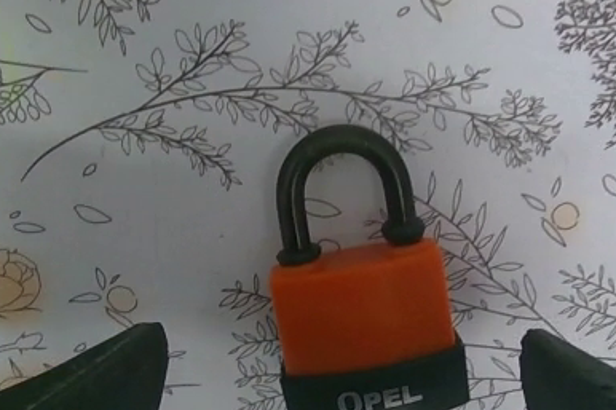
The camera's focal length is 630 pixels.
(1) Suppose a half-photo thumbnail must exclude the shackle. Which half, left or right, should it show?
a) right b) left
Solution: b)
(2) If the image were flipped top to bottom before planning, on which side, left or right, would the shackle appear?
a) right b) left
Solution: a)
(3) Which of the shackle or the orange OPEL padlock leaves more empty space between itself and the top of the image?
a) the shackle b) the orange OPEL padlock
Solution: b)
